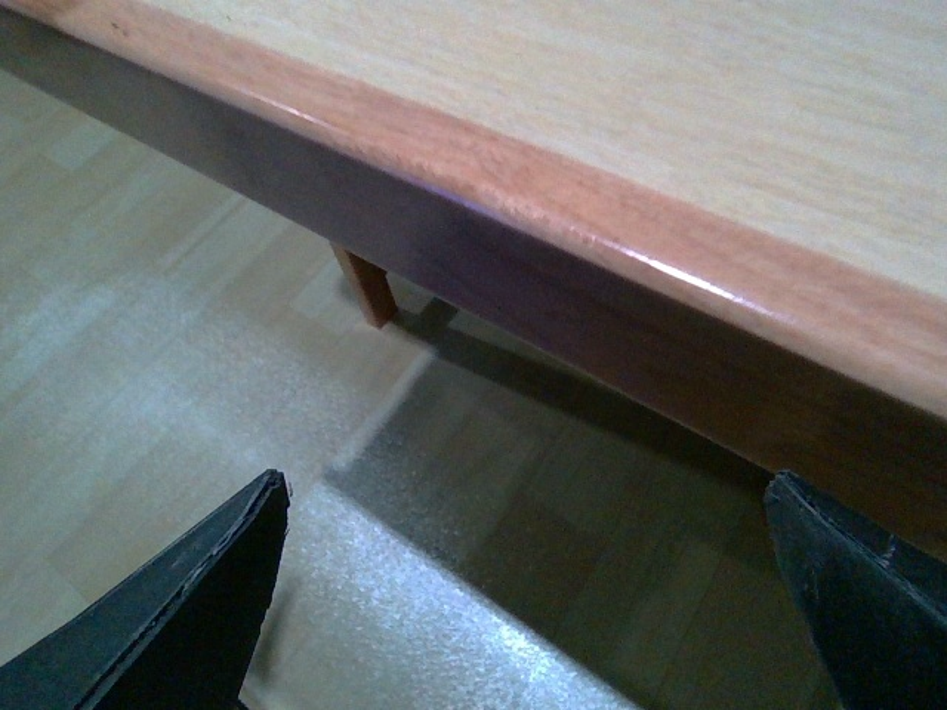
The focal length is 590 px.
**Estimate the distance from the fingertips to the wooden board located at (592, 207). (Unit: cm) No need to be exact. Don't use digits.**
Six centimetres

